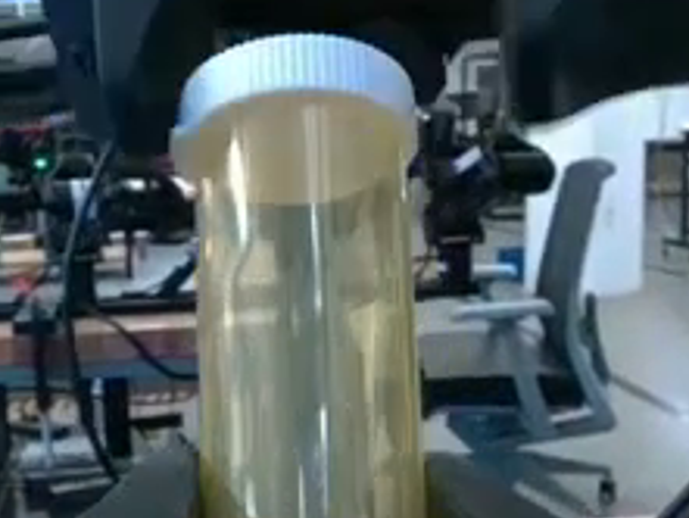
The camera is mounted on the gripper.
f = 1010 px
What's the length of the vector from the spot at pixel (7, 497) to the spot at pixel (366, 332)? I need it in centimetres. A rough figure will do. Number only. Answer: 244
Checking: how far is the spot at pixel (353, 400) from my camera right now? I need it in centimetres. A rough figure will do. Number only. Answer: 11
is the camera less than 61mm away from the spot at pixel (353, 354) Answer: nope
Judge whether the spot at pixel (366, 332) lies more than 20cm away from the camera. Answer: nope
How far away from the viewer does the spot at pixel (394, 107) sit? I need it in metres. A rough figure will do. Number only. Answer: 0.13
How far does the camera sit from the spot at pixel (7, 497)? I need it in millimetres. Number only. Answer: 2338
